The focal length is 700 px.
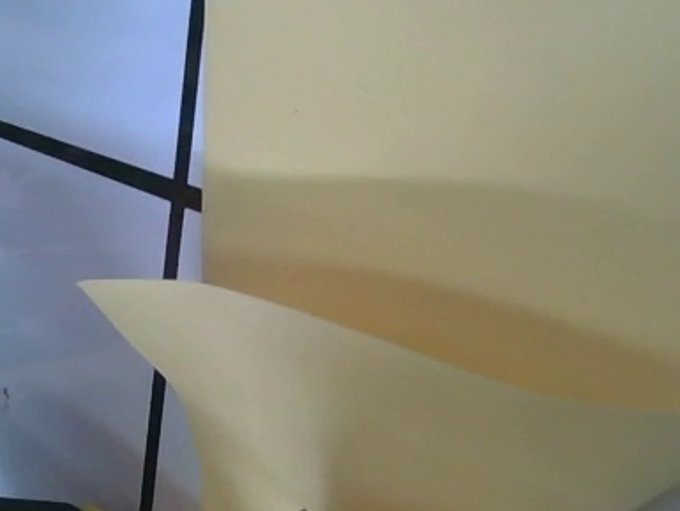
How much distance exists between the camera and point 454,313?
8.8cm

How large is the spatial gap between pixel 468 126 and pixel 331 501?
0.056 m

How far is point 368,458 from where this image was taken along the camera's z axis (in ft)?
0.313

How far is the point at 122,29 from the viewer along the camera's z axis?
0.127 m

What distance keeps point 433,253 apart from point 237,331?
0.110 feet

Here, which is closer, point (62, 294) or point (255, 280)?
point (255, 280)

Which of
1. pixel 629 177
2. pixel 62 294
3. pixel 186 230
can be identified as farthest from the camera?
pixel 62 294

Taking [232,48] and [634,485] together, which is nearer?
[634,485]

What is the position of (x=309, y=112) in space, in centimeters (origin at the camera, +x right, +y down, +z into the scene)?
(-0.4, -2.0, 10.0)

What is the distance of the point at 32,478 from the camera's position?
0.166 m

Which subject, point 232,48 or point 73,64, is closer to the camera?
point 232,48

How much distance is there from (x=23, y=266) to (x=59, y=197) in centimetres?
2.4

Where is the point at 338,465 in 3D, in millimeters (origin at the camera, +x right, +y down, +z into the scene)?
(0, 30, 98)

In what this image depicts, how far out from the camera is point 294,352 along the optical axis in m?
0.100

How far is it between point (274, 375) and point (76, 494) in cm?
8.0

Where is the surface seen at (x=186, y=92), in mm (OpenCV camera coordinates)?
(-26, -27, 117)

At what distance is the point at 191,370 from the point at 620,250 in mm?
70

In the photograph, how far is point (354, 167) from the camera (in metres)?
0.096

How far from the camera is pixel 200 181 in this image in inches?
4.58

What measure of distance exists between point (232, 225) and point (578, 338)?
0.057 metres

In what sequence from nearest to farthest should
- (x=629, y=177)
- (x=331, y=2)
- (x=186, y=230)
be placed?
(x=629, y=177) → (x=331, y=2) → (x=186, y=230)

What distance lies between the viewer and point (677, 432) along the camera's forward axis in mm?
72

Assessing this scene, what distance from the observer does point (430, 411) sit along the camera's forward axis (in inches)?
3.51
